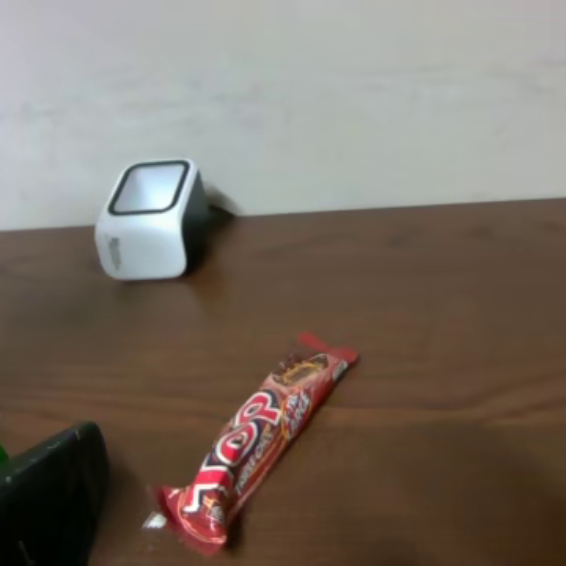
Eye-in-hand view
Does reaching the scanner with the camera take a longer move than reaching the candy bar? yes
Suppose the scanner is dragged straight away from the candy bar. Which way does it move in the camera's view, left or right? left
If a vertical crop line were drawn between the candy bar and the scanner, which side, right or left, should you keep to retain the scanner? left
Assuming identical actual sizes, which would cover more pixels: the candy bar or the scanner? the candy bar
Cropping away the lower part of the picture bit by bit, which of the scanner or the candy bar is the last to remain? the scanner
